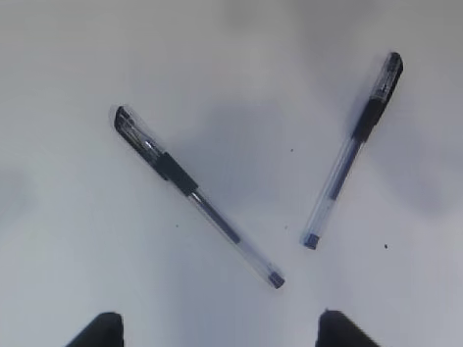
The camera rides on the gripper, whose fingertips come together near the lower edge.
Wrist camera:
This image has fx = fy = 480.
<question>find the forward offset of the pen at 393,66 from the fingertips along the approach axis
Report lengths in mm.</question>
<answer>The remaining forward travel before the fingers are even with the pen at 393,66 is 250 millimetres.</answer>
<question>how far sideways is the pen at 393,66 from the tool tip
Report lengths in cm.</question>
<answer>With respect to the gripper tips, the lateral displacement of the pen at 393,66 is 12.1 centimetres right.</answer>
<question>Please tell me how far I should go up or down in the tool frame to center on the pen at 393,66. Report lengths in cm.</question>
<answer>The up/down offset of the pen at 393,66 from the tool axis, in the tool frame, is 5.1 centimetres up.</answer>
